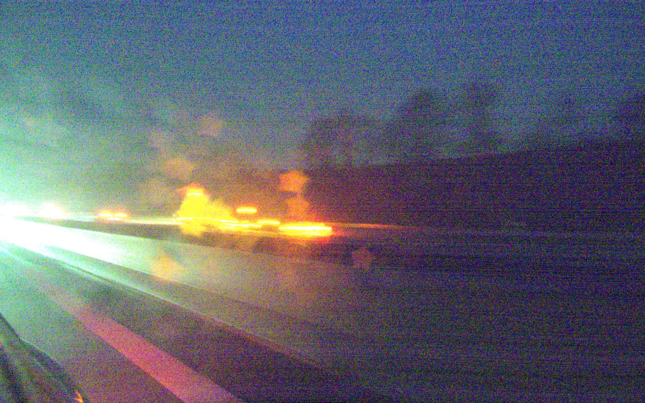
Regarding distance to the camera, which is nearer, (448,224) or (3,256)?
(3,256)

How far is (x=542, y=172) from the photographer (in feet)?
98.0

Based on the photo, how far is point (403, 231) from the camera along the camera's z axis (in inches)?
1182

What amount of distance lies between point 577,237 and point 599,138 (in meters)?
18.0

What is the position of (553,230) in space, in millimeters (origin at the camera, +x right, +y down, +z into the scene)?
(16548, 2057, 23555)

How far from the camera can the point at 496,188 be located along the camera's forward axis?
29588 millimetres

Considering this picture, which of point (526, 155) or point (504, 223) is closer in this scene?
point (504, 223)

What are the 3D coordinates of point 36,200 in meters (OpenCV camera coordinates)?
(-3.59, 0.00, 4.29)

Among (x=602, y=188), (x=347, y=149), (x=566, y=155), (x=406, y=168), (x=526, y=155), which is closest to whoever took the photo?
(x=602, y=188)

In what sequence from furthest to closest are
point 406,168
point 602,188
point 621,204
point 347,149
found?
point 347,149 → point 406,168 → point 602,188 → point 621,204

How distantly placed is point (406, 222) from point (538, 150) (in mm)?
13217

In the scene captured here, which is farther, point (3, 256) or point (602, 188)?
point (602, 188)

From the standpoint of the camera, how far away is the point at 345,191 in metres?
40.8

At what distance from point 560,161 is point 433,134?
11346 mm

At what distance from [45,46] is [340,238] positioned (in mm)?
5008

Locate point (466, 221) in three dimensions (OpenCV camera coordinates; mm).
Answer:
(12291, 1705, 27659)

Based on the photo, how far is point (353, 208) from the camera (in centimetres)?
3817

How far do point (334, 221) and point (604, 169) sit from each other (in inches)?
881

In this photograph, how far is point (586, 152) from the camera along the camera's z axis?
2792cm

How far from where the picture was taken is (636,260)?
3.27 metres

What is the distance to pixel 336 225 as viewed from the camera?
86.9 feet

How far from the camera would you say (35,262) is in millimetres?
9327

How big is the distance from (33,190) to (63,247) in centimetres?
702
